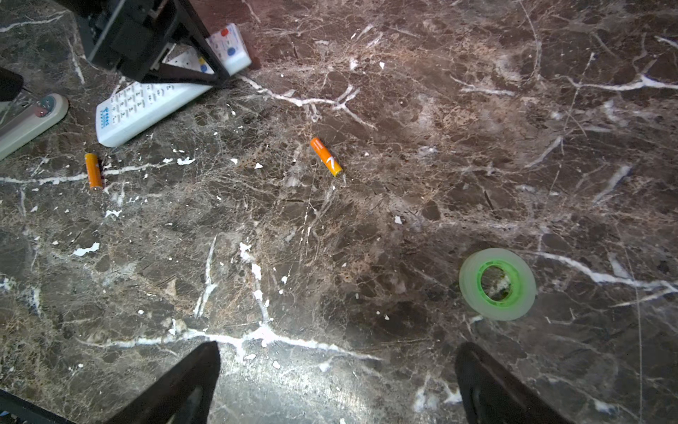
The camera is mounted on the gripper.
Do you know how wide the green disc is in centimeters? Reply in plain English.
Measured across, the green disc comes to 5.3 centimetres.
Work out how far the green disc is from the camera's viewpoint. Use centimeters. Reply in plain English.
As far as I can tell, the green disc is 18.1 centimetres from the camera.
